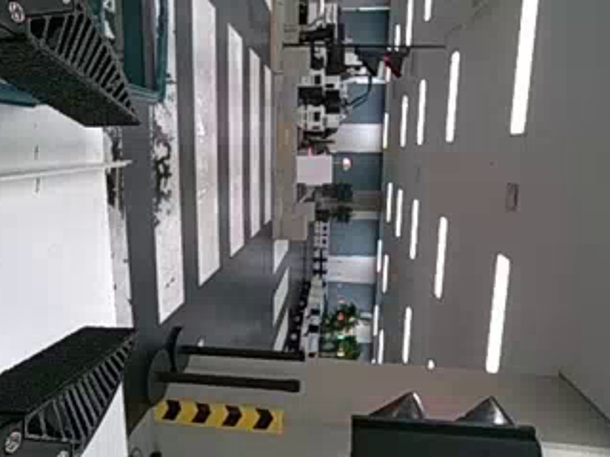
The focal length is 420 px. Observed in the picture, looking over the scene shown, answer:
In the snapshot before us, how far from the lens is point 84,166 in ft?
1.616

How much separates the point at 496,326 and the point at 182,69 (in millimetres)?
3664

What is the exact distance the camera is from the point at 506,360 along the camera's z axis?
3.937 meters

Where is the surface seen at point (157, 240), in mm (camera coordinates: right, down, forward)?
(-892, 74, 2452)

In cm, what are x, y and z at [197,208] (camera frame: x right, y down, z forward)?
(-82.9, -15.5, 314.0)

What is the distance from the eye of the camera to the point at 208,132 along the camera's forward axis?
130.45 inches

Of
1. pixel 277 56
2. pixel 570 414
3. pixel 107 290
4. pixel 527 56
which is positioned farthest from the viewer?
pixel 277 56

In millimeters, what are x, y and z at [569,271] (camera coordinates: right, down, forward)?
(1842, 300, 2967)

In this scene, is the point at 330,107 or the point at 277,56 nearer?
the point at 277,56

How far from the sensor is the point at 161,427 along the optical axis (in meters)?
2.490

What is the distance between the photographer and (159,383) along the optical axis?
96.50 inches

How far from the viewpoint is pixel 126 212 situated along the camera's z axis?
6.844 ft

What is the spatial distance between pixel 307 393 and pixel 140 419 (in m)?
1.043

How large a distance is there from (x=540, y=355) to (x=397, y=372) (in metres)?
1.204

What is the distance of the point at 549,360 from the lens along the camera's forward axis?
3.165 metres

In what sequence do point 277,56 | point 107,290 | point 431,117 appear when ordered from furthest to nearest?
point 431,117
point 277,56
point 107,290

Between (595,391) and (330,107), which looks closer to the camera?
(595,391)

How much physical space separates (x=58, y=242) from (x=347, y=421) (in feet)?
7.554

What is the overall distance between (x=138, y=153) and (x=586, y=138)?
285.3 centimetres

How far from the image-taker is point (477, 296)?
4.780 m

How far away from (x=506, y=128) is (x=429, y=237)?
10.728ft

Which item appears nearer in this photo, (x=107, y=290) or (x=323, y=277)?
(x=107, y=290)

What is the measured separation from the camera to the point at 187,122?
2871mm
